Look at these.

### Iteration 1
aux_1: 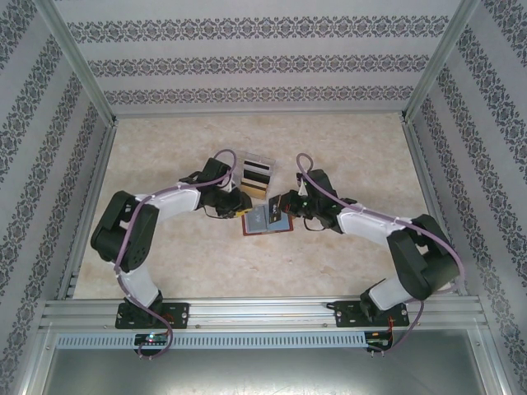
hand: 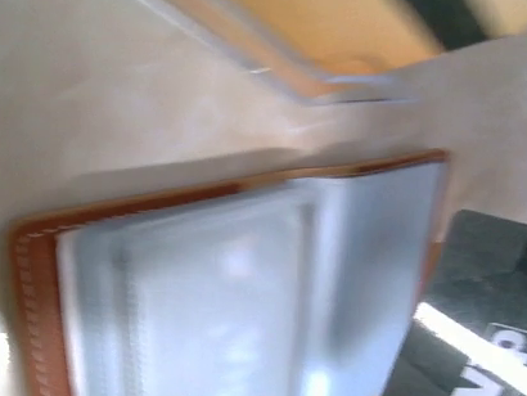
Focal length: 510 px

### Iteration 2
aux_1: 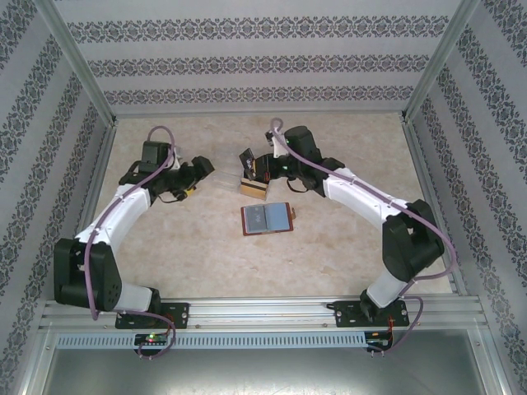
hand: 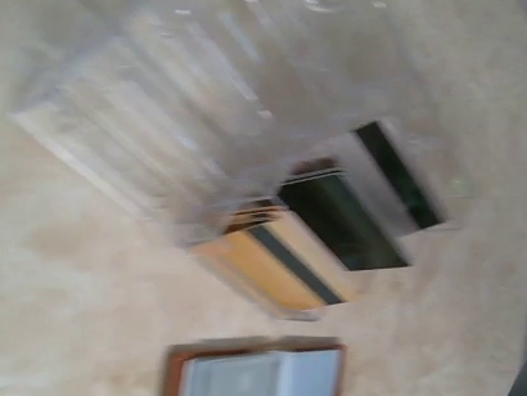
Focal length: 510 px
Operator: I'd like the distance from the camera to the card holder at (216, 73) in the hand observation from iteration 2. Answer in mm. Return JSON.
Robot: {"answer_mm": 277}
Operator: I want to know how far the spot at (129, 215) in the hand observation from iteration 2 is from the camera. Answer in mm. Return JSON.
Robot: {"answer_mm": 241}
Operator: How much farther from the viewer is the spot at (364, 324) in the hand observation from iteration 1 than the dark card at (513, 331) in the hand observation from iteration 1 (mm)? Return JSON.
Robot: {"answer_mm": 41}
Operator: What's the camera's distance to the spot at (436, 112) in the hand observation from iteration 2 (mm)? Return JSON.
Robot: {"answer_mm": 461}
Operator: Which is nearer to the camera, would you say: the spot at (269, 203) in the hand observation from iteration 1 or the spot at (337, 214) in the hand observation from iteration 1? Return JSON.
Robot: {"answer": "spot at (269, 203) in the hand observation from iteration 1"}
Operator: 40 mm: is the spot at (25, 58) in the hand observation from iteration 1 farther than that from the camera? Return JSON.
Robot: {"answer": true}
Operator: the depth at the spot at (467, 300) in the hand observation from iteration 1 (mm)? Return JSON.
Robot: {"answer_mm": 135}
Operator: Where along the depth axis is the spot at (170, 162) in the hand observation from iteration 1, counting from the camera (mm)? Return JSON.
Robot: {"answer_mm": 117}
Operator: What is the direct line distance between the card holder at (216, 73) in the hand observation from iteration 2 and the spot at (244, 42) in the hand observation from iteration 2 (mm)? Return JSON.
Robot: {"answer_mm": 29}
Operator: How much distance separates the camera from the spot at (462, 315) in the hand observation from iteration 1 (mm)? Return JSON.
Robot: {"answer_mm": 135}
